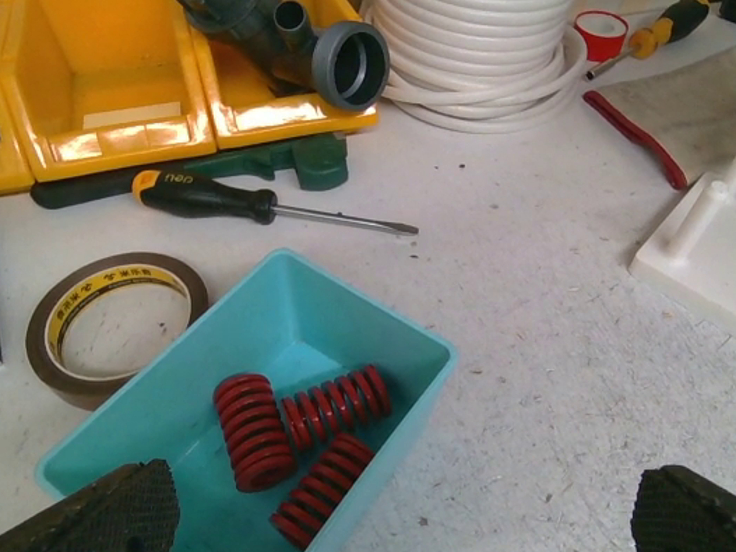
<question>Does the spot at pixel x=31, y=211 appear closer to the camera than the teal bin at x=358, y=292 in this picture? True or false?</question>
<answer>false</answer>
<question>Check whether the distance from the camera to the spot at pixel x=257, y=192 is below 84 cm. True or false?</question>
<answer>true</answer>
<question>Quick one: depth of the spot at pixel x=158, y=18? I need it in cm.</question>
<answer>Its depth is about 48.1 cm.</answer>
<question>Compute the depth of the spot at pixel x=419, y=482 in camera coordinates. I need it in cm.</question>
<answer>I'd estimate 27.2 cm.</answer>
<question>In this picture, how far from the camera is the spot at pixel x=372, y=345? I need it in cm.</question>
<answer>28.0 cm, roughly.</answer>
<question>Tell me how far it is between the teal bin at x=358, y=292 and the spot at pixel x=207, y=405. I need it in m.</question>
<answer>0.098 m or so.</answer>
